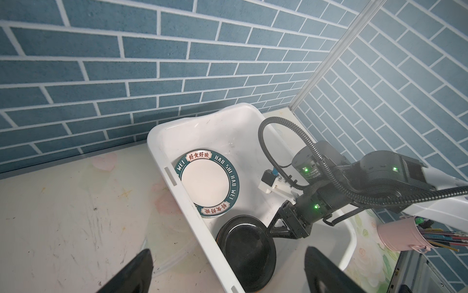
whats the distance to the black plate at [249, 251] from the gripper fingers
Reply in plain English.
13.3 inches from the fingertips.
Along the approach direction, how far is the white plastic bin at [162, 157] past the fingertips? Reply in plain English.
8.4 inches in the pointing direction.
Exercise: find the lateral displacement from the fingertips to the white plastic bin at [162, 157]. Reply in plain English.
4.6 inches to the left.
